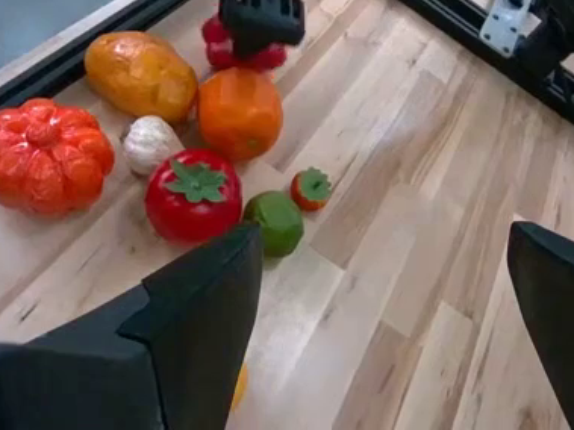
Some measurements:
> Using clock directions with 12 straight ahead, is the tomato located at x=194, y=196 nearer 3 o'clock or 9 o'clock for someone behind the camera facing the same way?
9 o'clock.
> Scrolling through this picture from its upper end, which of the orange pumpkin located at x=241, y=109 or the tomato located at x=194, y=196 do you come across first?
The orange pumpkin.
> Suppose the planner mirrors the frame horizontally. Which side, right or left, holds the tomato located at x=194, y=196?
Right.
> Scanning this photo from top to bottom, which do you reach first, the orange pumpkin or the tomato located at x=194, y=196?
The orange pumpkin.
